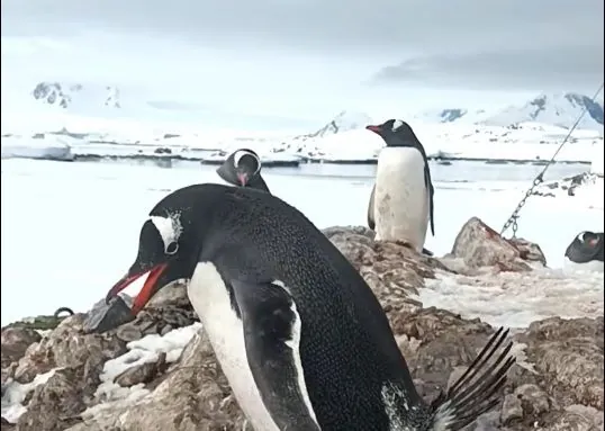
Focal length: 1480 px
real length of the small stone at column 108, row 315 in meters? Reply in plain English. Best guess, 0.05m.
